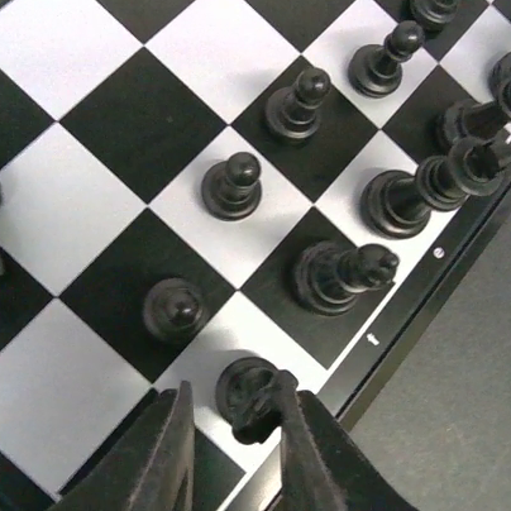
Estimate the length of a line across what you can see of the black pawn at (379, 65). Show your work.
True span ≈ 2.2 cm
Edges: (363, 94), (404, 22)
Apparent span = sqrt((404 - 363)^2 + (94 - 22)^2) = 83 px
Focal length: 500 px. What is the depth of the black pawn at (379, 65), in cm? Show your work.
Depth = focal length * true span / apparent span = 500 * 2.2 / 83 = 13.3 cm
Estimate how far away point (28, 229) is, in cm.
12.0
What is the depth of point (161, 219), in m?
0.126
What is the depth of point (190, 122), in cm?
13.2
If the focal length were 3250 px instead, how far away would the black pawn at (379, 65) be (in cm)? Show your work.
Depth = focal length * true span / apparent span = 3250 * 2.2 / 83 = 86.1 cm
